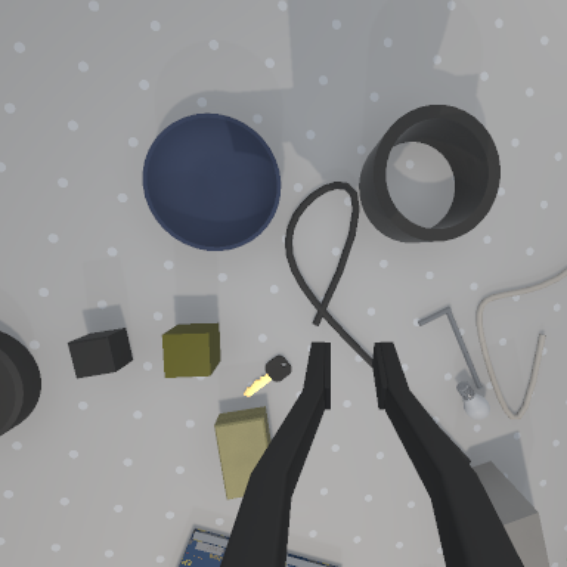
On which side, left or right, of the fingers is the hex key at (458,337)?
right
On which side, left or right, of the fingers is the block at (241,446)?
left
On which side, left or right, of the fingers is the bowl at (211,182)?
left
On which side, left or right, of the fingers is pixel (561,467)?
right
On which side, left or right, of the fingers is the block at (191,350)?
left
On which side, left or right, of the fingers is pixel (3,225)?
left
